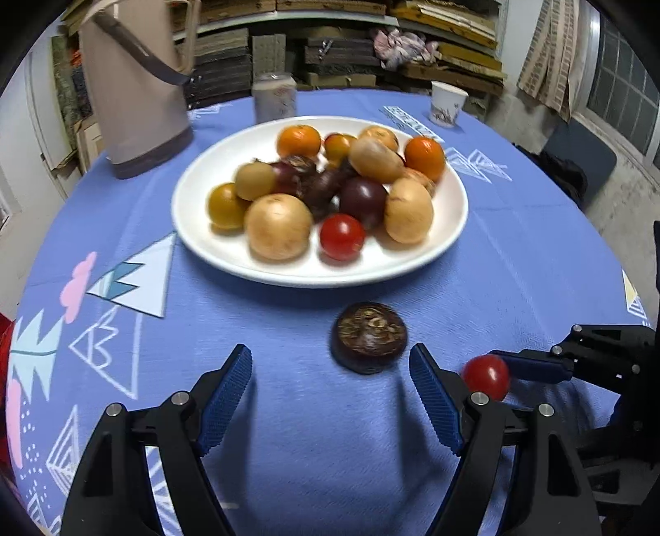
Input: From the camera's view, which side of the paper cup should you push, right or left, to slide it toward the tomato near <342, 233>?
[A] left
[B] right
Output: [B] right
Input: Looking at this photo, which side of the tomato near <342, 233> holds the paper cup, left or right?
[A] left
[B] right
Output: [B] right
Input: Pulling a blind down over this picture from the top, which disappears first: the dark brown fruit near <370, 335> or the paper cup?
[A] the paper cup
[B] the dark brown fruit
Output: [A] the paper cup
